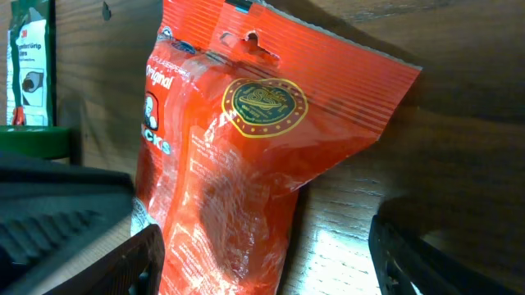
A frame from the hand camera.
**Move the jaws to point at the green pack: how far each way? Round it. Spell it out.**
left twenty-four centimetres, then up three centimetres

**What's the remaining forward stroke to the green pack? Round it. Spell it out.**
twenty centimetres

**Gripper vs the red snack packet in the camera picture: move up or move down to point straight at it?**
up

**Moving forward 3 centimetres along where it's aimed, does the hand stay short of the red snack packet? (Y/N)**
N

